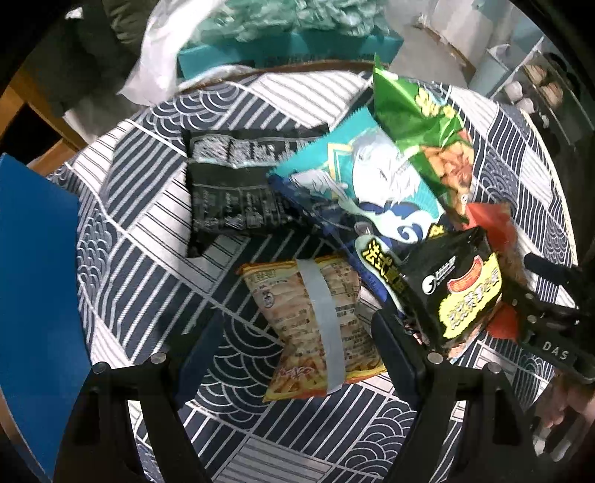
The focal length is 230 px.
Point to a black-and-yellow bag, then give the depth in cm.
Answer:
[461,290], 10.8 cm

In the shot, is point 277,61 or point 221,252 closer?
point 221,252

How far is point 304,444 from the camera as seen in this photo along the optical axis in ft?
0.396

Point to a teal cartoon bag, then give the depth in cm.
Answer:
(364,182), 12.8 cm

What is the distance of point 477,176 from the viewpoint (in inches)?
6.76

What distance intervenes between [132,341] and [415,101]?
245 millimetres

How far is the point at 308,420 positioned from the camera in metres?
0.126

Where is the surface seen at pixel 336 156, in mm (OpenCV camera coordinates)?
(24, -56, 128)

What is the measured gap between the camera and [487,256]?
4.24 inches

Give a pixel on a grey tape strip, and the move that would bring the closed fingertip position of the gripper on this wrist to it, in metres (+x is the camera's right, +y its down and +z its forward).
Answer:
(328, 319), offset (0.015, -0.003, -0.030)

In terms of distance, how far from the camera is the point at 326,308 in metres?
0.103

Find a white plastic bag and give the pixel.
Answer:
(156, 55)

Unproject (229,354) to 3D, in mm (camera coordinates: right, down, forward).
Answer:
(-42, 66, 129)

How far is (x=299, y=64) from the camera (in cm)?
24.7

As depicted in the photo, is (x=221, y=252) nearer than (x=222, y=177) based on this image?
No

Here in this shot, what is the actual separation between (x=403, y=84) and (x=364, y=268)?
0.124 metres

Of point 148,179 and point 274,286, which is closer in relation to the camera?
point 274,286

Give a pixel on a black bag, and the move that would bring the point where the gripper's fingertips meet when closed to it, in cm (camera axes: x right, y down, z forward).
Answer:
[231, 189], offset (-3.5, -6.7, -1.4)

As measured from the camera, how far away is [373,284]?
0.122m

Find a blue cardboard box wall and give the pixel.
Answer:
[37,290]

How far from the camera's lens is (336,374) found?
0.335 feet

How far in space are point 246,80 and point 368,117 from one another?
0.104 m

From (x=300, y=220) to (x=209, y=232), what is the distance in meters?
0.048
